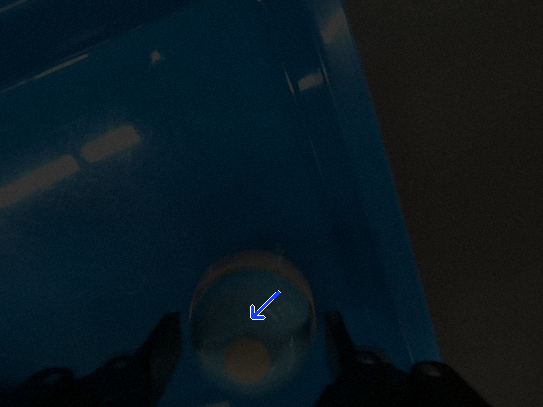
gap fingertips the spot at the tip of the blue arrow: 1.1 inches
